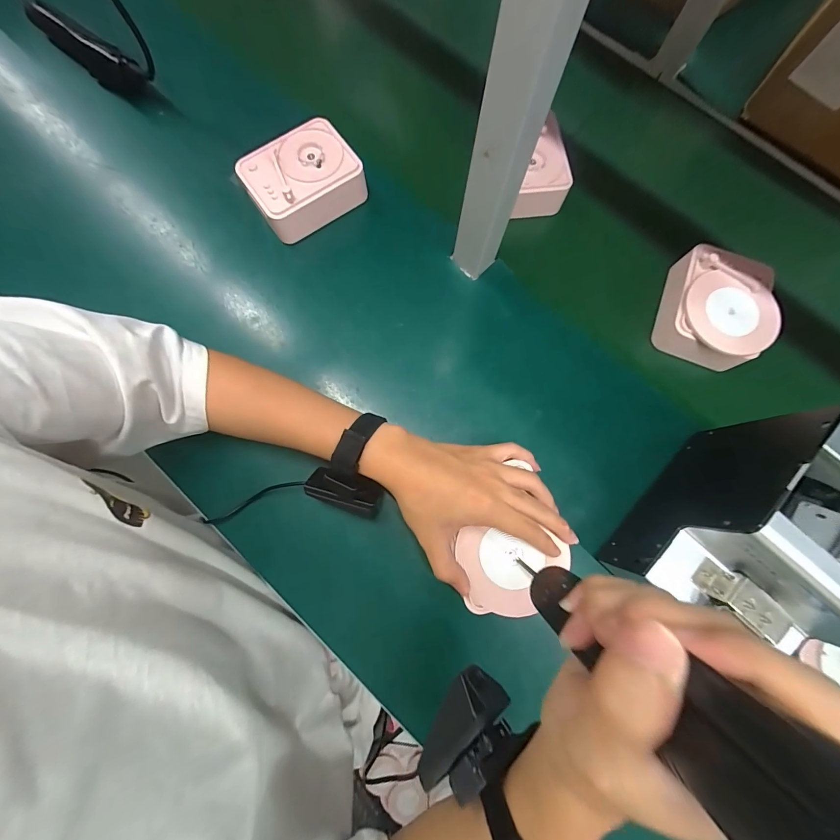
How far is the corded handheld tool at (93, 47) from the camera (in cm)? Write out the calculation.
Edges: (23, 0), (139, 97)
Physical size parallel to the image plane ≈ 19.7 cm
Apparent size = √((139 - 23)² + (97 - 0)²) = 151 px
Focal length ≈ 350 px
Distance from the camera = focal length · physical size / apparent size = 350 · 19.7 / 151 = 45.7 cm
